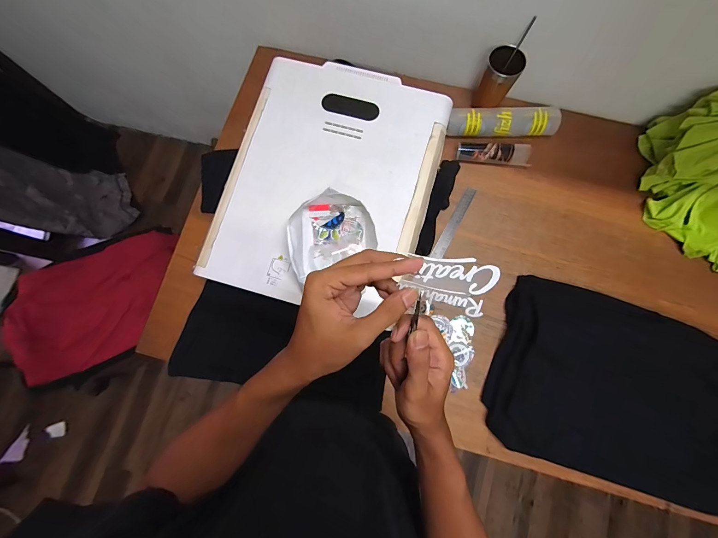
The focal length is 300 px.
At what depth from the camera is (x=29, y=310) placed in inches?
33.95

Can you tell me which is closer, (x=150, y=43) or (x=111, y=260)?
(x=111, y=260)

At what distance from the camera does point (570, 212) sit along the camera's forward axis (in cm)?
75.8

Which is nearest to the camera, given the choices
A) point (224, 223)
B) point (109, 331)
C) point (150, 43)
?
point (224, 223)

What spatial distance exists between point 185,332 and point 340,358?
59.5 cm

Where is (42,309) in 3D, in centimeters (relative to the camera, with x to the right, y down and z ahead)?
(-91.8, 11.8, 87.5)

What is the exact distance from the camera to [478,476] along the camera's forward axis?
4.476ft

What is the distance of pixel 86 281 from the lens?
911mm

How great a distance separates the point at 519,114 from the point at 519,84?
355mm

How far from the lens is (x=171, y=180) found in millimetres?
1682

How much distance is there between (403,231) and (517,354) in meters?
0.378

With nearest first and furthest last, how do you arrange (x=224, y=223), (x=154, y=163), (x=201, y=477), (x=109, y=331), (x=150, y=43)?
(x=201, y=477), (x=224, y=223), (x=109, y=331), (x=150, y=43), (x=154, y=163)

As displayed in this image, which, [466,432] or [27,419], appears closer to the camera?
[466,432]

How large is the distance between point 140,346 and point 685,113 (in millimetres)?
1377

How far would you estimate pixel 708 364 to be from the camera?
656mm

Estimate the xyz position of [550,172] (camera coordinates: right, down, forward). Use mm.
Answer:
(498, -250, 781)

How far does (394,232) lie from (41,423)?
1.975 meters

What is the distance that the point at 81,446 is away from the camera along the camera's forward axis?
1.452 meters

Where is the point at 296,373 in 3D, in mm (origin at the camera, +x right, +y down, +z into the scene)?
(-55, 92, 265)

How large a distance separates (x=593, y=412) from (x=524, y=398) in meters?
0.161

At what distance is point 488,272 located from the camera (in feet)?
0.768

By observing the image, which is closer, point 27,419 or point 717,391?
point 717,391

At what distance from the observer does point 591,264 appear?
0.741 metres
